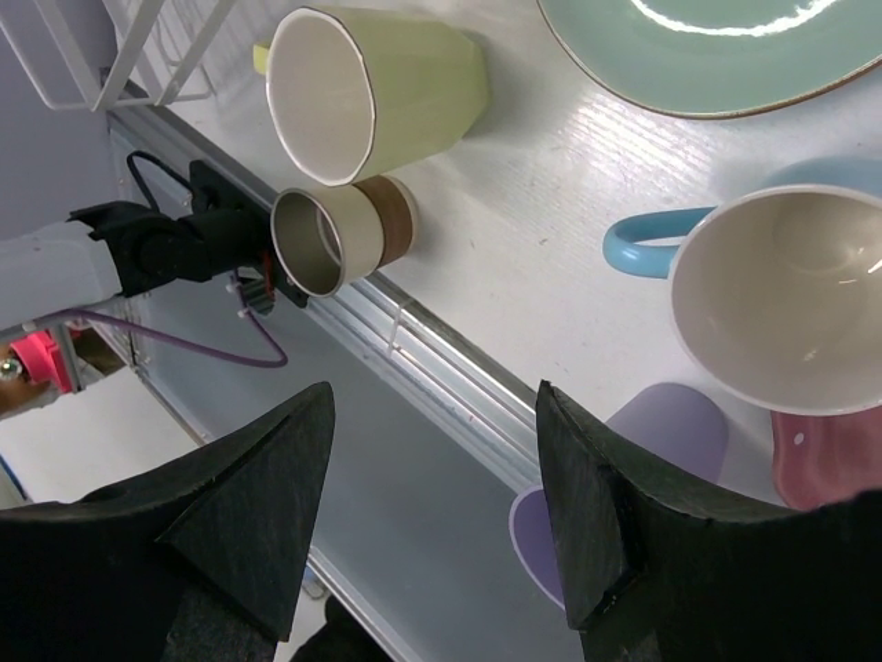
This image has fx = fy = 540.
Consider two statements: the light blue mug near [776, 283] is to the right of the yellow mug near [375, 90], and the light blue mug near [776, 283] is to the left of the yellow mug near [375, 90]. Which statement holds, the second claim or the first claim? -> The first claim.
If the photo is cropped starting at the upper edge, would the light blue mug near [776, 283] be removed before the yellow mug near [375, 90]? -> No.
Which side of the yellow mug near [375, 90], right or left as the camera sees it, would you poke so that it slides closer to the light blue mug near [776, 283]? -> Left.
